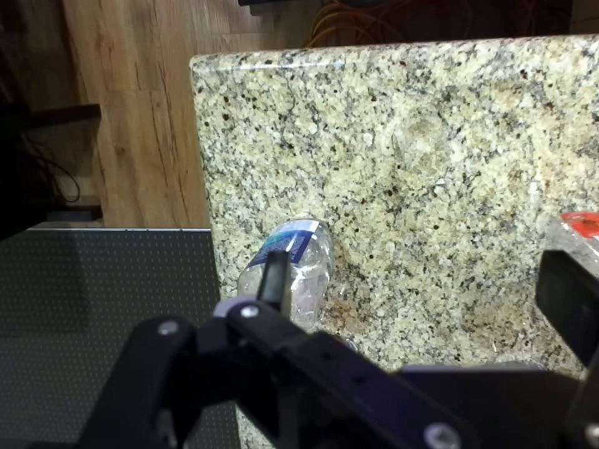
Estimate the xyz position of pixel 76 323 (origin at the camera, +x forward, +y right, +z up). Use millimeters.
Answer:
(1707, -797, -356)

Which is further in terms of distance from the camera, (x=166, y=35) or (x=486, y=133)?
(x=166, y=35)

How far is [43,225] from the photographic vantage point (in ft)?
5.23

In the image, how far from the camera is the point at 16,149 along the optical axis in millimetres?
1502

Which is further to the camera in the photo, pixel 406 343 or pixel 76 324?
pixel 76 324

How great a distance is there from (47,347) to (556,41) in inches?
75.12

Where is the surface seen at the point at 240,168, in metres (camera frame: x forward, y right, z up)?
(0.482, -0.061, 0.058)

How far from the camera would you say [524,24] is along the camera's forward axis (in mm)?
1154

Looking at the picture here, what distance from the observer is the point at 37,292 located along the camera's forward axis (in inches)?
66.69

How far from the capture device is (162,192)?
147.0 cm

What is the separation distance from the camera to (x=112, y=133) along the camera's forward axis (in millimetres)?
1436

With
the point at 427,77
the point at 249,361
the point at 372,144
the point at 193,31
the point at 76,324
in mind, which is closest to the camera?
the point at 249,361

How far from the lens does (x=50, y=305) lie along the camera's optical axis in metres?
1.70

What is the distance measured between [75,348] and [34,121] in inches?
35.89

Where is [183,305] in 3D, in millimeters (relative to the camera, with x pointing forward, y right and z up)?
(1591, -391, -278)

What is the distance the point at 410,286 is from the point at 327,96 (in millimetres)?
218

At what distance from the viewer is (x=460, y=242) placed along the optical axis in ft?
1.51

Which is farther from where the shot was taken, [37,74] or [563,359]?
[37,74]

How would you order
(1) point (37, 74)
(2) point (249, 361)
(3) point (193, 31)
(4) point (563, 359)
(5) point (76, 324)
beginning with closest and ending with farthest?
(2) point (249, 361) < (4) point (563, 359) < (3) point (193, 31) < (1) point (37, 74) < (5) point (76, 324)

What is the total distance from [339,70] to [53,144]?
133.1 centimetres

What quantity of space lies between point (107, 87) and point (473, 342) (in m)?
1.28

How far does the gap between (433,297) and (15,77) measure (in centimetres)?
145.9

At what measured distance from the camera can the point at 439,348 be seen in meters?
0.50
